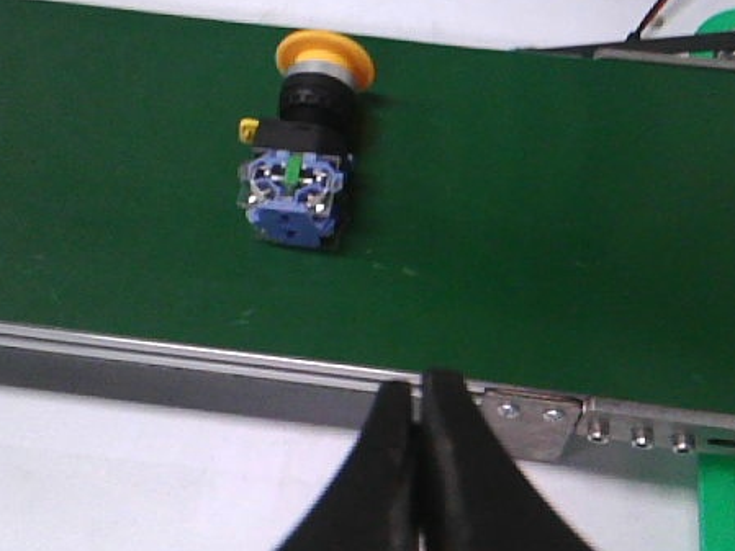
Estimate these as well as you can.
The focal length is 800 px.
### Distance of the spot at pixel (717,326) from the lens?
26.4 cm

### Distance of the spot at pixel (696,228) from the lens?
27.8 cm

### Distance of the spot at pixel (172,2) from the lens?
41.1 cm

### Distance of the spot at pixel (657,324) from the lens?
26.6 cm

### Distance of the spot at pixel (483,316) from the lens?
27.1 cm

